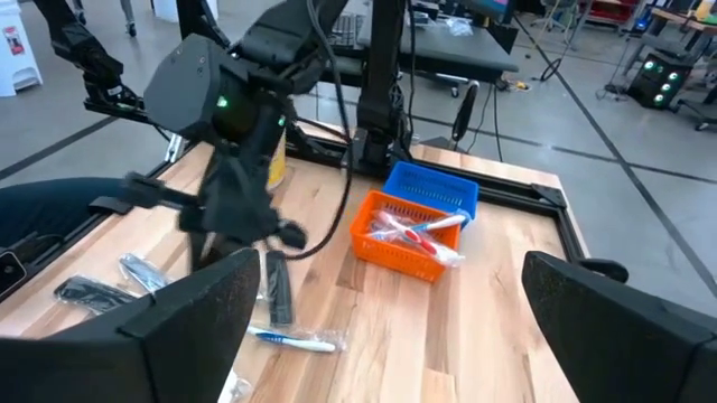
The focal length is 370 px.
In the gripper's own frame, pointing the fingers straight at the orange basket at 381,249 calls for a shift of 21 mm to the right and 188 mm down.
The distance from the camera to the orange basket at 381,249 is 518 mm.
